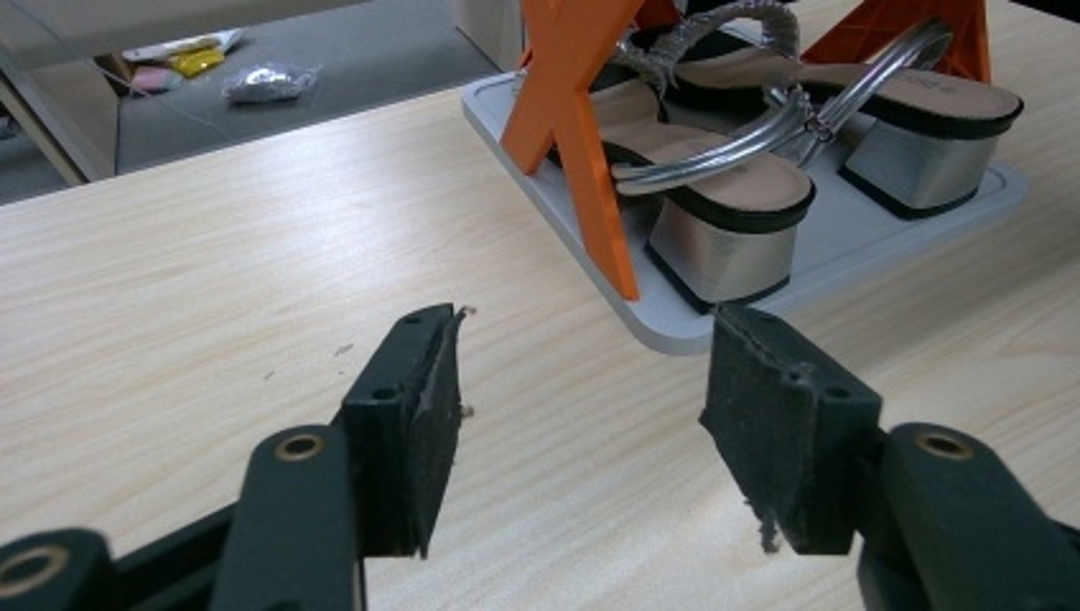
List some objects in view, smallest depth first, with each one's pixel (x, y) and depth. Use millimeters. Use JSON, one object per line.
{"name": "silver sandal", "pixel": [732, 212], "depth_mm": 208}
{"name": "orange plastic rack", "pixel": [571, 39], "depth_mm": 212}
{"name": "silver sandal", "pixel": [933, 138], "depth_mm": 254}
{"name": "gray plastic tray", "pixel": [844, 238], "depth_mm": 273}
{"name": "clear plastic bag", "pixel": [261, 82], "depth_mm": 1747}
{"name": "yellow packet", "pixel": [189, 64], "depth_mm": 1913}

